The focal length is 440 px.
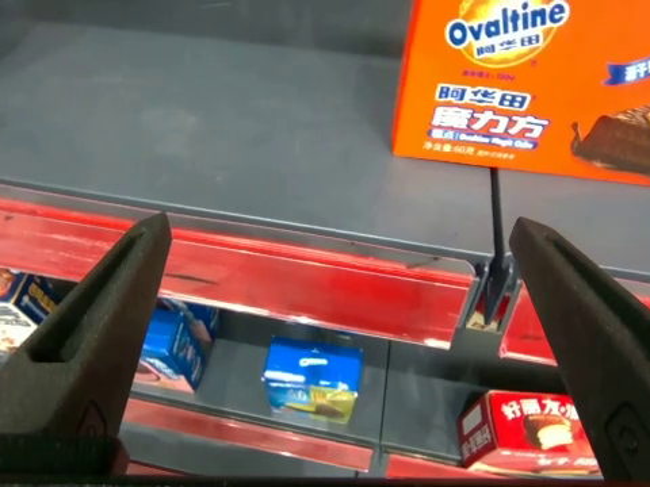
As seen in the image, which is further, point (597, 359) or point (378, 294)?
point (378, 294)

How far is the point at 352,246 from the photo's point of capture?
200mm

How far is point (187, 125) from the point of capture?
24.1 cm

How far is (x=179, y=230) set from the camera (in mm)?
206

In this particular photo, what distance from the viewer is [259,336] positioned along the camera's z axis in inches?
24.19

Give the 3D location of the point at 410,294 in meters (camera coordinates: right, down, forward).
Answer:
(0.039, 0.023, 0.202)

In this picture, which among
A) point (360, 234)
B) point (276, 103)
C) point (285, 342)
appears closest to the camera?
point (360, 234)

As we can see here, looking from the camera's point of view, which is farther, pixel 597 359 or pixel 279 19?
pixel 279 19

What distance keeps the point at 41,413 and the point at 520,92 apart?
0.199 meters

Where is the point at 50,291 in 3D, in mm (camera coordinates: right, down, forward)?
(-332, 58, 524)

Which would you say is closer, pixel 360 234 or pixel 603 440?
pixel 603 440

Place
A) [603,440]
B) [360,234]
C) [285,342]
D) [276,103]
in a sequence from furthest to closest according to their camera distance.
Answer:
[285,342] → [276,103] → [360,234] → [603,440]

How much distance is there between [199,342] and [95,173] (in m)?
0.381

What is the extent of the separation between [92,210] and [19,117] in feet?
0.294

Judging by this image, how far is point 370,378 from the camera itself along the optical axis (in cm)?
59.3

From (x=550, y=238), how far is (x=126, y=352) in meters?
0.103

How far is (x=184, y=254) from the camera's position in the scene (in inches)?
8.30

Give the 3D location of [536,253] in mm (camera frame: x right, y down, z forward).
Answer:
(53, 3, 113)

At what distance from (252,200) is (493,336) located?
131 mm

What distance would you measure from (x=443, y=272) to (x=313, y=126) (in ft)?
0.351

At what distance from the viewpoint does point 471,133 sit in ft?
0.694

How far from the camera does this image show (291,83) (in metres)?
0.262

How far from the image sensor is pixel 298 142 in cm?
23.5
